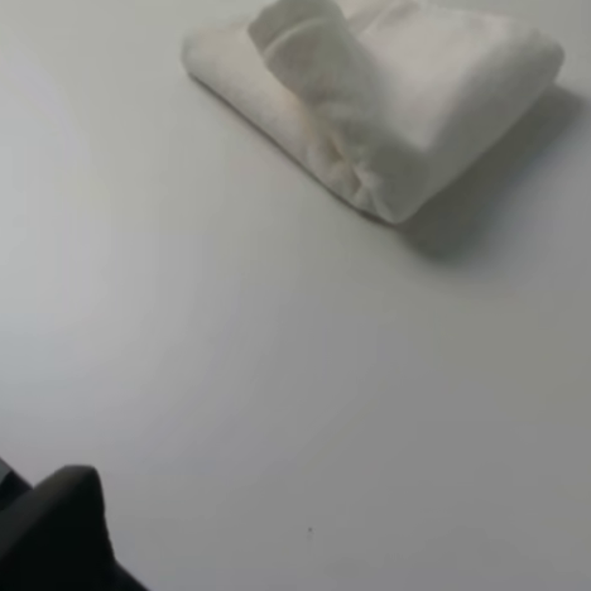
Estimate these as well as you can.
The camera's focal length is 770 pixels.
Question: Please tell me how far I should go up or down in the gripper's frame to center on the towel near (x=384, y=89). Report lengths in cm. Number only. Count up as positive.
Answer: 0.7

Question: What's the approach-axis offset to the towel from the fingertips? Report lengths in cm. Number only.
Answer: 37.1

